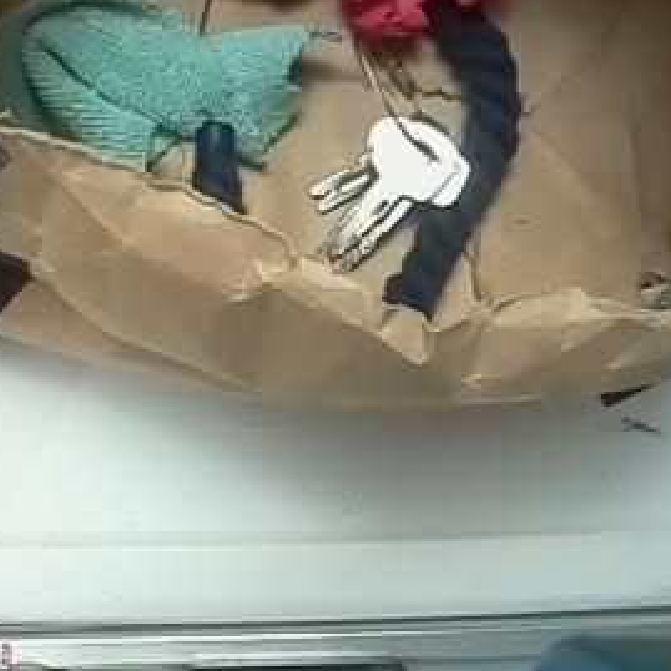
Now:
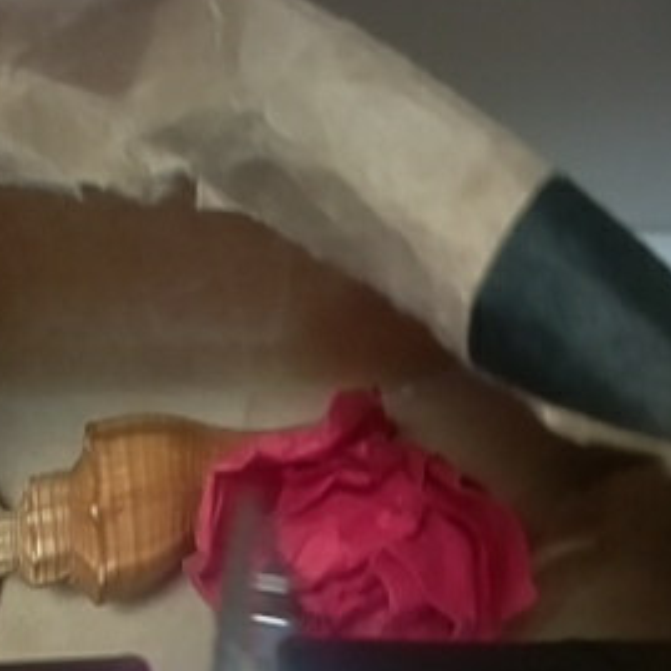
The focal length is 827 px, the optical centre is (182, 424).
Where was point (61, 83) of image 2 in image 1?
out of view
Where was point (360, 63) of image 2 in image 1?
out of view
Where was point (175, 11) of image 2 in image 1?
out of view
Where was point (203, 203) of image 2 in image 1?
out of view
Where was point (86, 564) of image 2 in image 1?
out of view
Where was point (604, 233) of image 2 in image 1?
out of view
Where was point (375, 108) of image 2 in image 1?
out of view
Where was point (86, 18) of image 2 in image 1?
out of view
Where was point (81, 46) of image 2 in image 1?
out of view
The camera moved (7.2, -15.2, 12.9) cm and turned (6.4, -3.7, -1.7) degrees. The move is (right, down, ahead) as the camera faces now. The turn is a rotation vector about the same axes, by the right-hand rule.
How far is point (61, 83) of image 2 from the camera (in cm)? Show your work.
In image 1: out of view, so can't triangulate
Depth ≈ 9.2 cm
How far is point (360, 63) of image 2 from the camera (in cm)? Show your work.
In image 1: out of view, so can't triangulate
Depth ≈ 7.5 cm
